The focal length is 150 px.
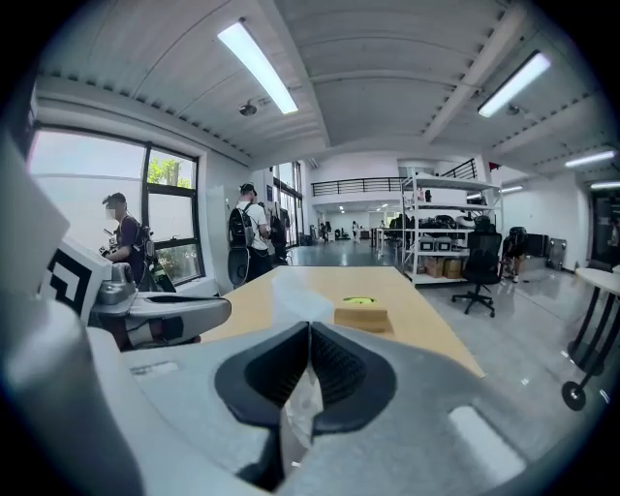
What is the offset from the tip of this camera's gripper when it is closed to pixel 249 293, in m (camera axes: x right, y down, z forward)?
(-0.330, 0.183, 0.626)

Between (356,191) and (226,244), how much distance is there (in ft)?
13.68

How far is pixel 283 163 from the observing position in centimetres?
276.3

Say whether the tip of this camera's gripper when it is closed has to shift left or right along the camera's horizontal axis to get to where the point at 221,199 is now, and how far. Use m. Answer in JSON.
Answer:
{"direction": "left", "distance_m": 1.315}

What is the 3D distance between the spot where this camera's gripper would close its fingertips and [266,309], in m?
0.54

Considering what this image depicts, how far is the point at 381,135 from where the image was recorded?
2.14 m

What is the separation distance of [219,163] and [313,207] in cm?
341.3

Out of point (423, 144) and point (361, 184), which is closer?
point (423, 144)

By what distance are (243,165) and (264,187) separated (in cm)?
88.3

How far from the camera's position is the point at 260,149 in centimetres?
254.5

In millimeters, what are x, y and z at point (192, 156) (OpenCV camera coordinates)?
(-2007, -1550, 1798)

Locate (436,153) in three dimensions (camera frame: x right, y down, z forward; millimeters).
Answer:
(2467, -1903, 2083)

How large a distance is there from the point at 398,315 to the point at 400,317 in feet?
0.05

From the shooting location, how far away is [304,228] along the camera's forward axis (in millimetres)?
5119

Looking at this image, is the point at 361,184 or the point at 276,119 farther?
the point at 361,184

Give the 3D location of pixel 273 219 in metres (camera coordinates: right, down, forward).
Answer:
(-0.864, -0.661, 3.175)

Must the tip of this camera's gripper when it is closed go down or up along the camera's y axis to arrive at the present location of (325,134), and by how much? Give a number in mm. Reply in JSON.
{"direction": "up", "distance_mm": 1920}

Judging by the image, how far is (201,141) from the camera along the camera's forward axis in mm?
1632

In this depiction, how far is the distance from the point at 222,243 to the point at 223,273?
0.49 meters

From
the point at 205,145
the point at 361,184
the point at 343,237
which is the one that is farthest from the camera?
the point at 343,237

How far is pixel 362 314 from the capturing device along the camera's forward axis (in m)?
0.39

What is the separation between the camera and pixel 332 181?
4647 millimetres

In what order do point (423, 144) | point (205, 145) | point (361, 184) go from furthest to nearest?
point (361, 184) > point (423, 144) > point (205, 145)

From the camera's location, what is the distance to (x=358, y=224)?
198.74 inches

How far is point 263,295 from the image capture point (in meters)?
0.70

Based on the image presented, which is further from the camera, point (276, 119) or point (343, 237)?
point (343, 237)

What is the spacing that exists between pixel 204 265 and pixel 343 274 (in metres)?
2.39
